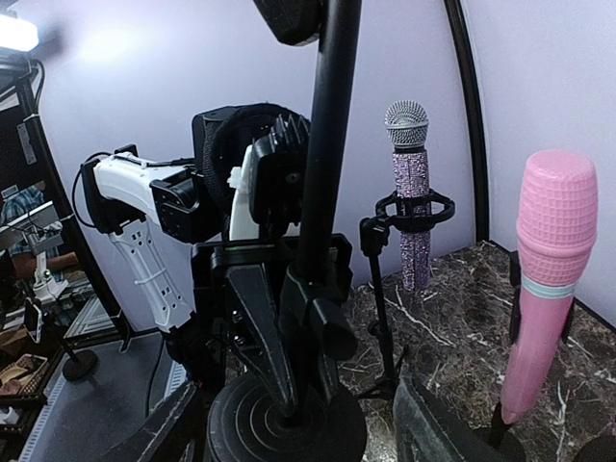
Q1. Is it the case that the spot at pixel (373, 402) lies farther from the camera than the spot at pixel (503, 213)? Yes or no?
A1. No.

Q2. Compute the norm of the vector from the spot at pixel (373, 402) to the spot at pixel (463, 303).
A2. ~29.0 cm.

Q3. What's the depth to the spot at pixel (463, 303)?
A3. ~60.9 cm.

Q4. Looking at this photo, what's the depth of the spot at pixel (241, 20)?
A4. ~57.5 cm.

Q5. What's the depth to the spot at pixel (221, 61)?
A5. ~60.0 cm.

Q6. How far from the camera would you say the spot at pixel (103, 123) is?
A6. ~60.0 cm.

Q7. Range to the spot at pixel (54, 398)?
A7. ~58.5 cm.

